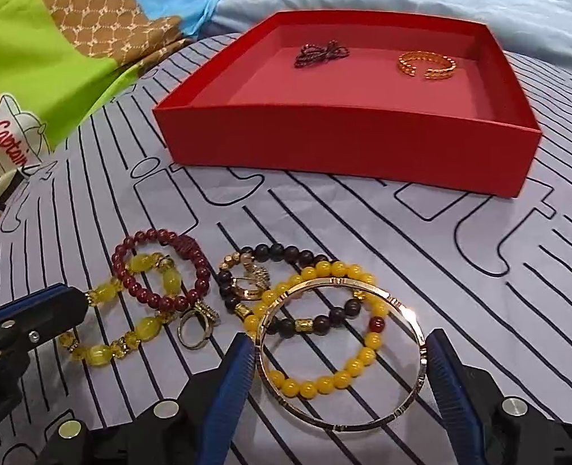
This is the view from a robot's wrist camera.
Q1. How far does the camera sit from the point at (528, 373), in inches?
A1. 4.6

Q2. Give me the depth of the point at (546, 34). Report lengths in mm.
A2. 345

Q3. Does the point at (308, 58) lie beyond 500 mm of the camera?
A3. Nope

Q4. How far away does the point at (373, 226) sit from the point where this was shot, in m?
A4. 0.184

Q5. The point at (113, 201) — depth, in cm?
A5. 24.1

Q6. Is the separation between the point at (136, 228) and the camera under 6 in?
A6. Nope

